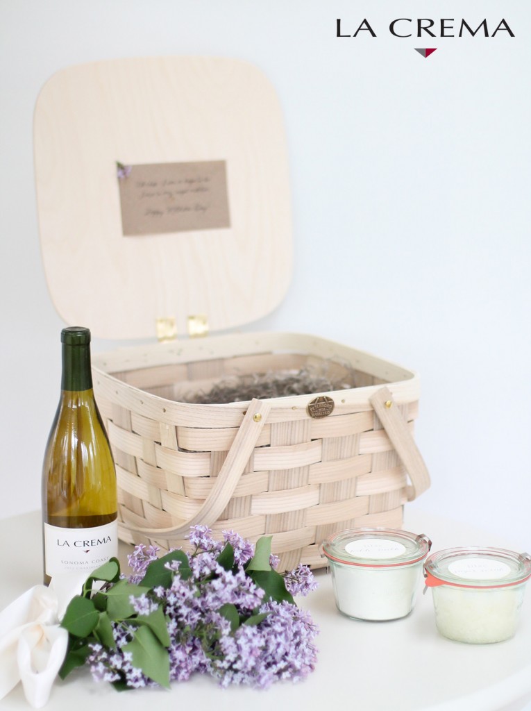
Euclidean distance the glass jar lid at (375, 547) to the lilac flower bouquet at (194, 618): 0.22 metres
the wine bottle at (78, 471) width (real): 0.07 metres
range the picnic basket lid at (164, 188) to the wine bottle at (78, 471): 0.51 metres
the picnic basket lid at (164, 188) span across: 0.34 metres
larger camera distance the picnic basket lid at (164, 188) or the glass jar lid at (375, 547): the picnic basket lid
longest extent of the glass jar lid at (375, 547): 0.11 metres
